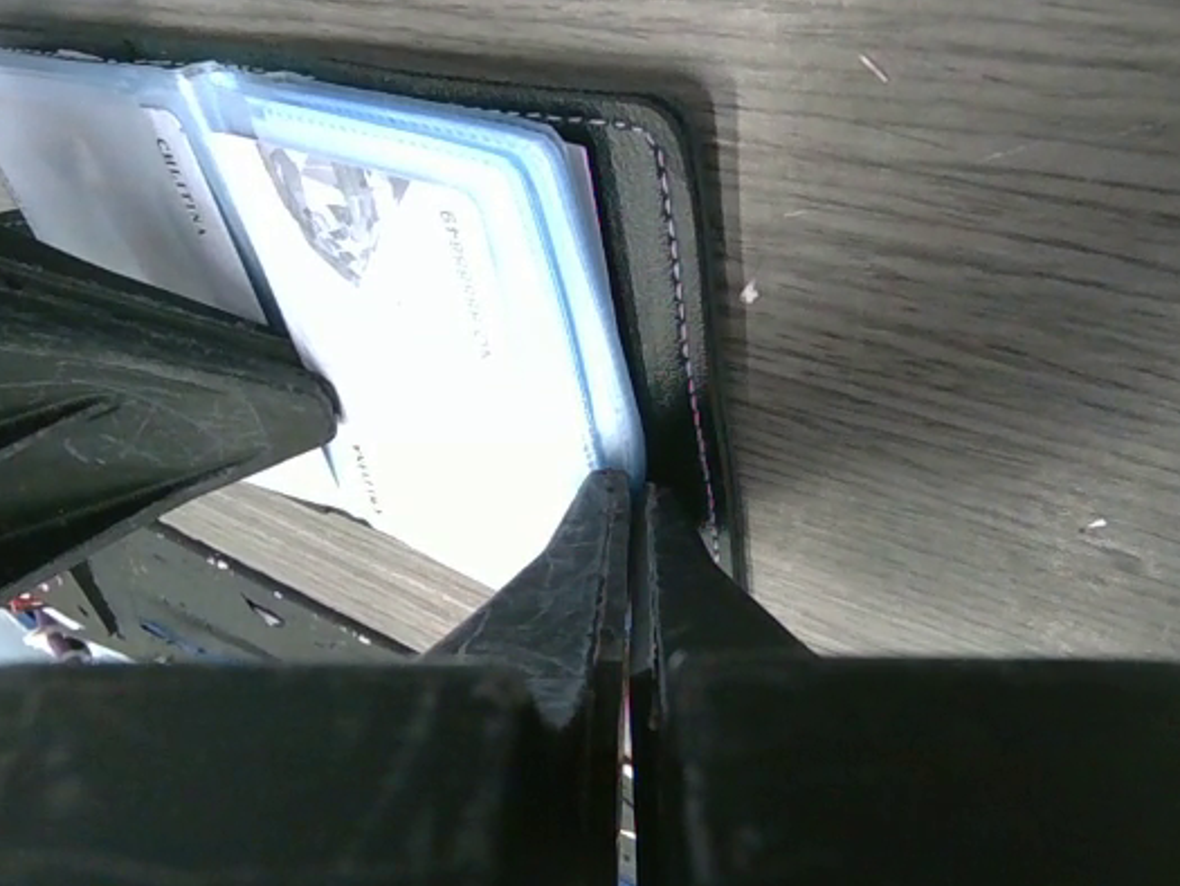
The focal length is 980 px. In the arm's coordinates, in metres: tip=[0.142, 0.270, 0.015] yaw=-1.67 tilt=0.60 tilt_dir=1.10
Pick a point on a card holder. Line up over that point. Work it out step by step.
Card holder: at (623, 124)
Spot straight below the gripper: (654, 479)
Offset right in the picture ~ 0.000 m
Offset up in the picture ~ 0.061 m
Picture right, in the arm's axes = (cos(yaw), sin(yaw)) = (cos(-1.67), sin(-1.67)) = (-0.099, -0.995)
Picture up, in the arm's axes = (-sin(yaw), cos(yaw)) = (0.995, -0.099)
Move = offset right * picture right + offset up * picture up = 0.000 * (-0.099, -0.995) + 0.061 * (0.995, -0.099) = (0.061, -0.006) m
New position = tip + move = (0.142, 0.270) + (0.061, -0.006) = (0.203, 0.264) m
Length of the move = sqrt(0.061**2 + (-0.006)**2) = 0.061 m
Lined up before the move (within 0.02 m)? 0.061 >= 0.02, so no
